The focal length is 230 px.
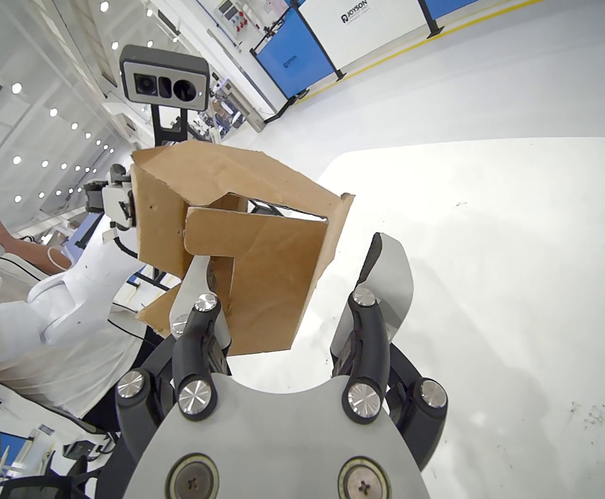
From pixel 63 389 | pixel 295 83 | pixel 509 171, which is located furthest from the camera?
pixel 295 83

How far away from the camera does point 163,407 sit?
0.229ft

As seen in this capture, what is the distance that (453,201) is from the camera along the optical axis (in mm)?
332

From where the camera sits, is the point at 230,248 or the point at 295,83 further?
the point at 295,83

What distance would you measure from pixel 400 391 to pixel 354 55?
12.265 feet

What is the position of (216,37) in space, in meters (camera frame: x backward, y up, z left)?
(-3.283, 3.181, 1.055)

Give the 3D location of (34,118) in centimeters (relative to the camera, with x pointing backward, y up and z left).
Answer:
(-359.5, 220.2, 426.8)

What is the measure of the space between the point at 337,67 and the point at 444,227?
143.17 inches

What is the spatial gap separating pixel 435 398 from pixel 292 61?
14.054 ft

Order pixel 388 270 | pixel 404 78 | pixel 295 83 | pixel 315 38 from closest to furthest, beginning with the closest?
pixel 388 270, pixel 404 78, pixel 315 38, pixel 295 83

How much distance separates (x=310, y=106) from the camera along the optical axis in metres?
3.419

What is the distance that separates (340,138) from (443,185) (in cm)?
208.5

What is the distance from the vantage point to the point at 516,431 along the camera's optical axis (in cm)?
17.3

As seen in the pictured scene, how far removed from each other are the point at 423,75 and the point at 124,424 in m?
2.585

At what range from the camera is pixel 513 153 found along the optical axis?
300mm

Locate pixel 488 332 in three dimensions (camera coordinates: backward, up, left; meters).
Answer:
(-0.225, -0.090, -0.213)

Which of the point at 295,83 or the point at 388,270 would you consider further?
the point at 295,83

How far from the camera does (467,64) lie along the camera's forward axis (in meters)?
1.494

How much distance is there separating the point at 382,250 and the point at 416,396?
5.6cm

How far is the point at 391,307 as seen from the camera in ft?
0.294

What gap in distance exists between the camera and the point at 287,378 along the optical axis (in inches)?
14.41

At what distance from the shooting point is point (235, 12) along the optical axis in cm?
327.4

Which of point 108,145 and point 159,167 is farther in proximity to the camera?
point 108,145
